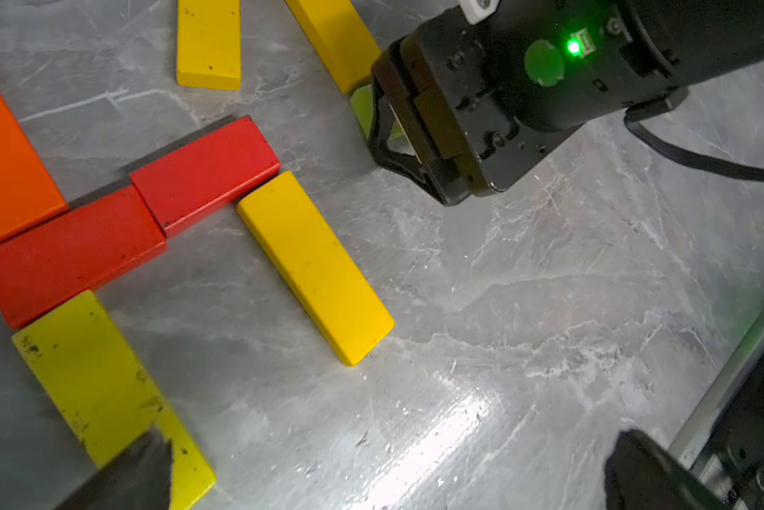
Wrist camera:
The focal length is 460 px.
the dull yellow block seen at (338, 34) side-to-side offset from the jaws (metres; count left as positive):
0.036
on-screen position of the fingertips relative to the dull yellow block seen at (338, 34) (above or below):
below
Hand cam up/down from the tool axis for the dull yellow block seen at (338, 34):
up
